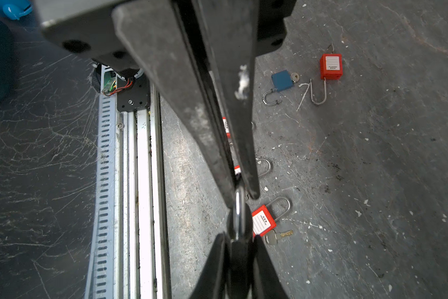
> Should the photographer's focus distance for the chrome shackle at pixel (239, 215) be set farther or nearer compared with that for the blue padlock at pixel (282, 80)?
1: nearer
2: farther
1
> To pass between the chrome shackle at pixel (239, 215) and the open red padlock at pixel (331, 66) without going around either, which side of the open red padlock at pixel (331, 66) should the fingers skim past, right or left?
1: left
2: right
1
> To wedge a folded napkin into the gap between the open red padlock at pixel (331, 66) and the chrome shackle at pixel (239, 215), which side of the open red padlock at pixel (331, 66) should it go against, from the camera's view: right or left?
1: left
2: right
1
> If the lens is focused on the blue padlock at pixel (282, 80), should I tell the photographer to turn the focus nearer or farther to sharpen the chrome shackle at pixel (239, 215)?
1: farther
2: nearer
2
